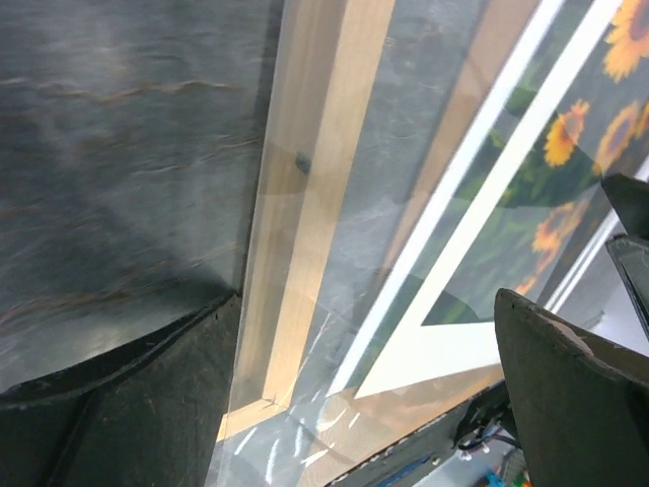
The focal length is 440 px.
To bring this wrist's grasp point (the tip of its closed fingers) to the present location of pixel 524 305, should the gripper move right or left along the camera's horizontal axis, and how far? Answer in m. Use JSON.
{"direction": "right", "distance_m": 0.042}

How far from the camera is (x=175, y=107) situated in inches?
4.23

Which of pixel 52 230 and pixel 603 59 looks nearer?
pixel 52 230

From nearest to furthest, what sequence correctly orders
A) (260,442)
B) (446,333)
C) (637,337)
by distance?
(260,442) < (446,333) < (637,337)

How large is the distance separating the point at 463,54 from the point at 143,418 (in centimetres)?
14.8

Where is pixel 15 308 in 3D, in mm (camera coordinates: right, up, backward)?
(-73, -16, -112)

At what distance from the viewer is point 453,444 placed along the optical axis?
1.522ft

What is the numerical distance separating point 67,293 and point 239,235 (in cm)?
4.7

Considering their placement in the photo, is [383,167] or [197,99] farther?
[383,167]

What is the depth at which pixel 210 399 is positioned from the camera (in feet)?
0.41

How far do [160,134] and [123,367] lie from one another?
0.177 feet

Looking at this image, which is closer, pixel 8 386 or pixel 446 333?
pixel 8 386

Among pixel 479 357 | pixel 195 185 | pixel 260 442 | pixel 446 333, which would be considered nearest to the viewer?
pixel 195 185

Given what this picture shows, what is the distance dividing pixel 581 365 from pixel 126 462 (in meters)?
0.09

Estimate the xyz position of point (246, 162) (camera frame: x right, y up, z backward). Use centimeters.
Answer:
(-2.1, 2.3, -12.7)

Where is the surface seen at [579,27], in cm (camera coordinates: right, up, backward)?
(11.5, 9.8, -18.6)

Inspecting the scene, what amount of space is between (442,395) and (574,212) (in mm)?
179

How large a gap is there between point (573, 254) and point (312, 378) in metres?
0.28

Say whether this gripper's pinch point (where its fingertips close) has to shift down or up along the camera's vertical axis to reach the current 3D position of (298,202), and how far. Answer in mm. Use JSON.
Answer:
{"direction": "up", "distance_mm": 33}

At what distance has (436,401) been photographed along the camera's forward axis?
1.151 feet

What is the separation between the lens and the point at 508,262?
0.935 feet

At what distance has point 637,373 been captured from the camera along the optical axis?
7.2 cm

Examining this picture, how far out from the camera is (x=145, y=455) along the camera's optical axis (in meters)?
0.09

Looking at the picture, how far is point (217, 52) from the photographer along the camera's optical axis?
0.347 feet

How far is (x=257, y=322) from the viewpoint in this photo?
166mm

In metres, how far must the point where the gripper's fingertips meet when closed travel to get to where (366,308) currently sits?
0.06

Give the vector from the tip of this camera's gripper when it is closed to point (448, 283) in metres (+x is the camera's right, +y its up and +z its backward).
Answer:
(0.057, -0.004, -0.097)
